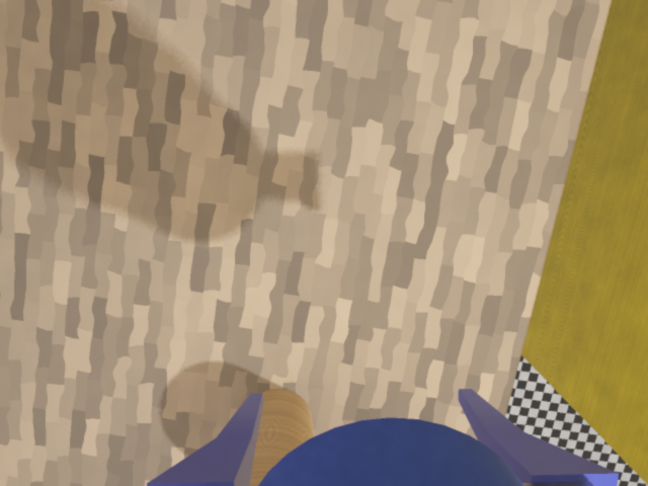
[request] How far from the camera would you say the cup seen at (279, 429) is? Tell me briefly.
[reply] 28.4 centimeters.
[request] Depth estimate for the spot at (642, 443), please. Tell me briefly.
[reply] 68.7 centimeters.
[request] Is the spot at (169, 308) more distant from the camera than 10 centimeters?
[reply] yes
[request] What's the depth of the spot at (567, 345) in this frame? Answer in a sentence.
[reply] The camera is 90.4 centimeters from the spot at (567, 345).
[request] The spot at (163, 285) vs the spot at (591, 279), which is nearer the lens? Answer in a sentence.
[reply] That's the spot at (163, 285).
[request] How much is the distance from the cup seen at (279, 429) to the spot at (167, 243)? Tell me briefly.
[reply] ~13.7 centimeters
